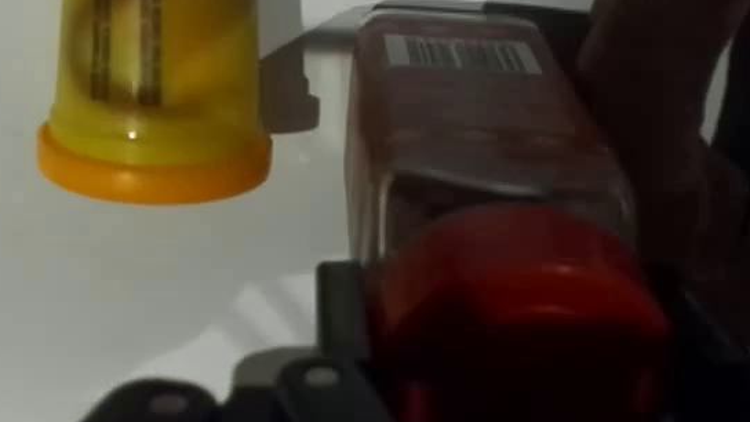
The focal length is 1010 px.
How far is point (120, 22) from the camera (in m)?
0.19
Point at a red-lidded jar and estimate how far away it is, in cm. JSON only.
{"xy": [521, 334], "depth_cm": 14.3}
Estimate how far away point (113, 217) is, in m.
0.26
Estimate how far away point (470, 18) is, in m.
0.23
